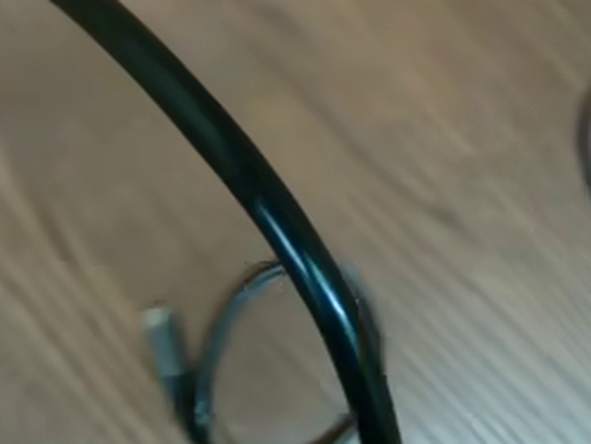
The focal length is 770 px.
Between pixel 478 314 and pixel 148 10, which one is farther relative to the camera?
pixel 148 10

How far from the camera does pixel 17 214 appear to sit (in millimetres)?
313

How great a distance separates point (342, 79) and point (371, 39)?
0.02 m

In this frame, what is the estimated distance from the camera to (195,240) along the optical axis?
0.31 meters

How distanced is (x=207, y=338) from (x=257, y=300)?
0.078 feet

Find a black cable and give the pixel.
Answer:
[115,22]

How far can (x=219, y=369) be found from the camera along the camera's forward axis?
0.30 m

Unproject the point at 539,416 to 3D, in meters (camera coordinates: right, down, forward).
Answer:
(0.097, 0.077, 0.294)

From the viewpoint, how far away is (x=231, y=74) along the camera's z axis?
1.058 ft

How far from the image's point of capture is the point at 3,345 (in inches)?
11.99

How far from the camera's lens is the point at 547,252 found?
1.004 feet

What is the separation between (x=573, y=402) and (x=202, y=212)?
16.5cm

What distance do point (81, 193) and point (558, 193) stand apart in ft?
0.63

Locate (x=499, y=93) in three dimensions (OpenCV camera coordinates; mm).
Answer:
(87, -54, 319)

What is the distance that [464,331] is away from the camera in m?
0.30

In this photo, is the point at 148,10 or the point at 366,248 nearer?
the point at 366,248

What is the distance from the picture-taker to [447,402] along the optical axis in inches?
11.65

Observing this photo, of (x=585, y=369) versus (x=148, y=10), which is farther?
(x=148, y=10)
